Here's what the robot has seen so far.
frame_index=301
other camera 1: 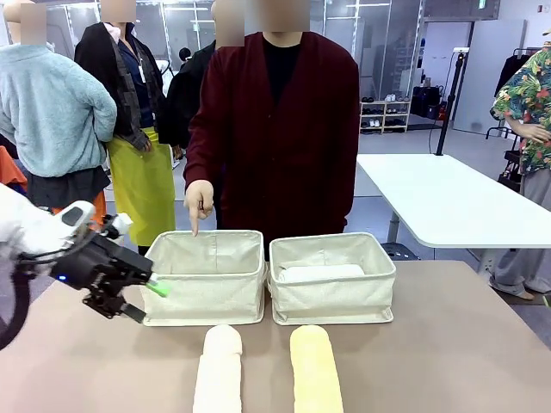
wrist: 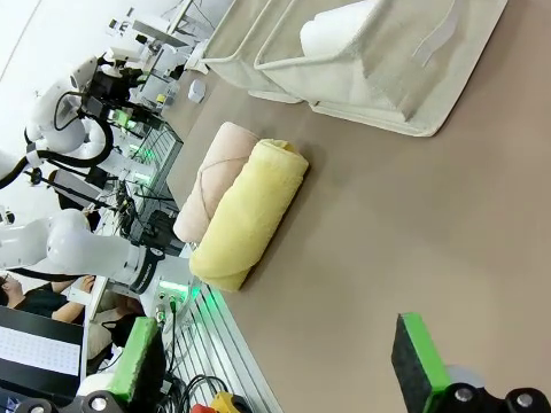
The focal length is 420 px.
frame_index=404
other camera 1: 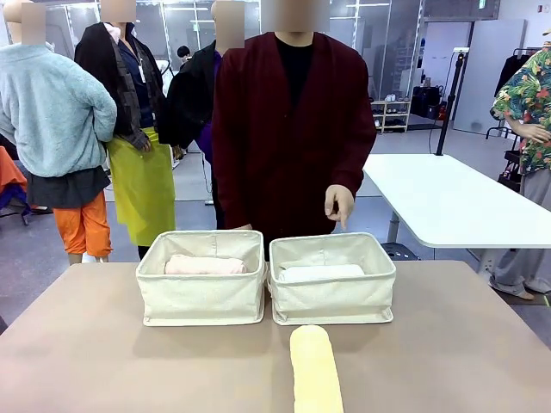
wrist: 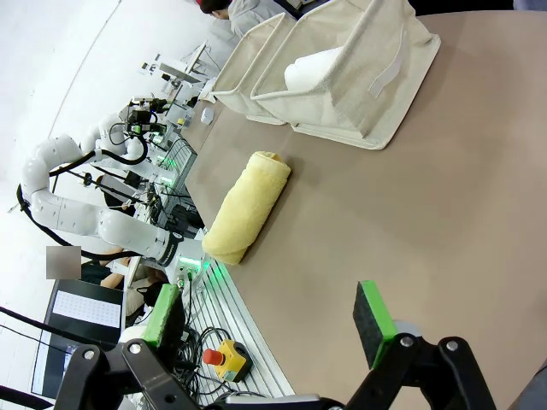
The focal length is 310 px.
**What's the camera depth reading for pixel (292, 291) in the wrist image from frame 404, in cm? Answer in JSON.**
{"estimate_cm": 44.1}

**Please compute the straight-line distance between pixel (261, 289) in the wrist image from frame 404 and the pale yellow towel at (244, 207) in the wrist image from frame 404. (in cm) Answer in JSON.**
{"estimate_cm": 14.5}

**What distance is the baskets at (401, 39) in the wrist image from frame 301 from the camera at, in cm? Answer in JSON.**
{"estimate_cm": 34.4}

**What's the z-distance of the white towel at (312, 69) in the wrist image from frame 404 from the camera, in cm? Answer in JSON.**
{"estimate_cm": 48.1}

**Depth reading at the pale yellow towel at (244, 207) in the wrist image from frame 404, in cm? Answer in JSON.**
{"estimate_cm": 54.3}

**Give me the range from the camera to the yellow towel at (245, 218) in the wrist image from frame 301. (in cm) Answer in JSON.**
{"estimate_cm": 54.3}

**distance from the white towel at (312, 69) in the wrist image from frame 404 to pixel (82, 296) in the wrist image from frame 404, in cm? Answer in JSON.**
{"estimate_cm": 127.2}

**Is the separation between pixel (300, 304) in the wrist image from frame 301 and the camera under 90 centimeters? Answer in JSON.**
{"estimate": true}

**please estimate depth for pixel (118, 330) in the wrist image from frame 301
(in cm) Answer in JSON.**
{"estimate_cm": 205.8}

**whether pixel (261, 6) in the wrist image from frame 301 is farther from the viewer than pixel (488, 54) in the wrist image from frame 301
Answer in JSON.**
{"estimate": true}

